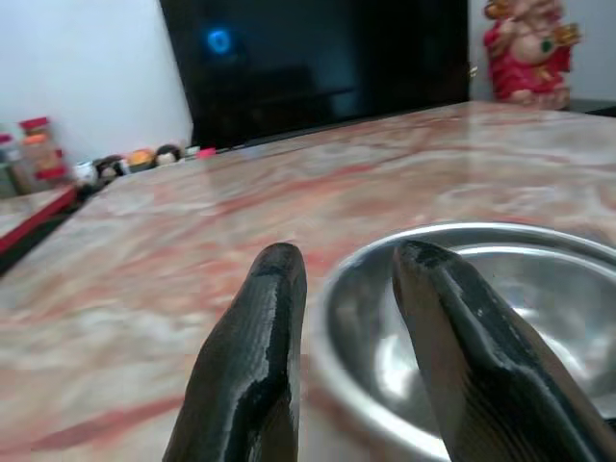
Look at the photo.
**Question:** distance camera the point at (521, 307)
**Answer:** Approx. 0.210 meters

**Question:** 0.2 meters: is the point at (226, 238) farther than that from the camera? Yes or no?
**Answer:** Yes

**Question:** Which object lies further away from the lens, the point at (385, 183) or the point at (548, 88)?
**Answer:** The point at (548, 88)

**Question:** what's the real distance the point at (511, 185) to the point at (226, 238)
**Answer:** Approx. 0.320 meters

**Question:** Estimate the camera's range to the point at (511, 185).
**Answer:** Approx. 0.421 meters

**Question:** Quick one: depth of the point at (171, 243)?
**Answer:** Approx. 0.453 meters

